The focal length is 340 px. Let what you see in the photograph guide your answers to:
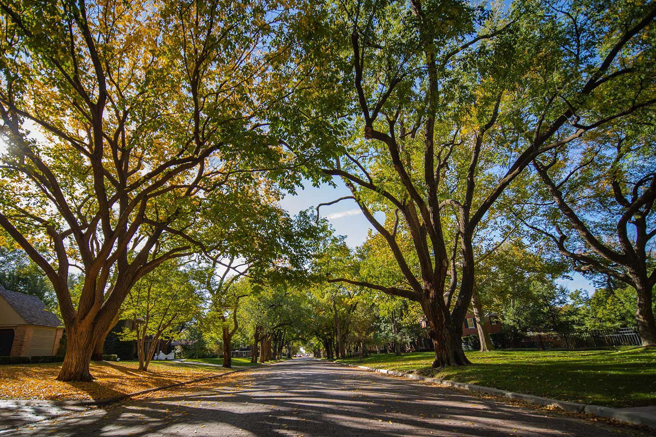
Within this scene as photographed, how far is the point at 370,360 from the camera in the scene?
3218 cm

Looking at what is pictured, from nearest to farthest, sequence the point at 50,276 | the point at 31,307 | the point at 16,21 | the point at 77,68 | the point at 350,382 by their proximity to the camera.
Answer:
the point at 16,21 < the point at 77,68 < the point at 50,276 < the point at 350,382 < the point at 31,307

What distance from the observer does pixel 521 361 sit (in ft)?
48.4

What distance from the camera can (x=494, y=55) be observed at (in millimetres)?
11113

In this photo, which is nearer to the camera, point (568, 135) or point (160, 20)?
point (160, 20)

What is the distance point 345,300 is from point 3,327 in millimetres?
27610

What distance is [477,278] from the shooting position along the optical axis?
27284 millimetres

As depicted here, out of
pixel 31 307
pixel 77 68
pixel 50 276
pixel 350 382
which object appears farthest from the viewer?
pixel 31 307

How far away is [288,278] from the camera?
13449mm

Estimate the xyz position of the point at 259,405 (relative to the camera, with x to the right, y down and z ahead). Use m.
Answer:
(-1.71, 4.61, 8.11)

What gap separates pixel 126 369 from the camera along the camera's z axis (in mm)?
16944

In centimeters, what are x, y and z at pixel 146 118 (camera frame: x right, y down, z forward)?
(-638, -352, 1126)

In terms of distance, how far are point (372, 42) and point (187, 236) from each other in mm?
9606

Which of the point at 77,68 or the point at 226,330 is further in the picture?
the point at 226,330

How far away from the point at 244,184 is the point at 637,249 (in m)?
20.2

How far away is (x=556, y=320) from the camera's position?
47.5 metres

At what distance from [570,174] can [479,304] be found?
1048 centimetres

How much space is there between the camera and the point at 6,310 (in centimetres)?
2517

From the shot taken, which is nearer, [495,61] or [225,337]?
[495,61]

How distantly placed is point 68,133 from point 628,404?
16780 millimetres

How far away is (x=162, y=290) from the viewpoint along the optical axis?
18212mm

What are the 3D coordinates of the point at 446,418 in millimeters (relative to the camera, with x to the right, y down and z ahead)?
(2084, 3568, 6151)

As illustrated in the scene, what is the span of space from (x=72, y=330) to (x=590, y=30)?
19969mm
